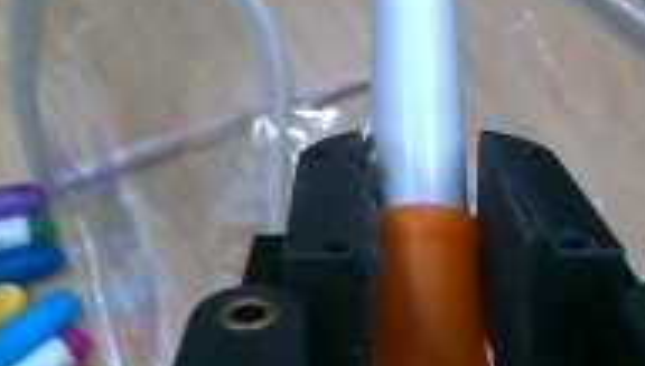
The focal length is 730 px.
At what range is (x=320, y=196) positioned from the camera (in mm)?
84

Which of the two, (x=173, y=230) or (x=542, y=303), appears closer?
(x=542, y=303)

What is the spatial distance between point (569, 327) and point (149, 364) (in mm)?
272

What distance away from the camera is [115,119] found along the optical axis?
375mm

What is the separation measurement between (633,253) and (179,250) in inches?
9.04

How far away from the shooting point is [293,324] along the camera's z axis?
0.218ft

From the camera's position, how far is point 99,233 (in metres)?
0.346

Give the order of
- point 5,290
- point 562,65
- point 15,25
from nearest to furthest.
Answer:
point 15,25 < point 5,290 < point 562,65

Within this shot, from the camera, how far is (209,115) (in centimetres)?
38.4

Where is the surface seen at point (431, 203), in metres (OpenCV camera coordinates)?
(0.014, 0.003, 0.095)

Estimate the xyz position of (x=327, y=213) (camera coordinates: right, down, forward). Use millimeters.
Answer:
(1, 3, 80)

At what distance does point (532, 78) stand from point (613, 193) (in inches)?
3.28

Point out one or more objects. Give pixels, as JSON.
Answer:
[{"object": "orange marker", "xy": [414, 75]}]

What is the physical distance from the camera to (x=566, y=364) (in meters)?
0.074

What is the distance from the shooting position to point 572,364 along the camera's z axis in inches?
2.90

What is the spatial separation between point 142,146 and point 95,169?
2.5 centimetres

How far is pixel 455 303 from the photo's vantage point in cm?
9.0

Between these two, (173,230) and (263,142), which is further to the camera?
(263,142)
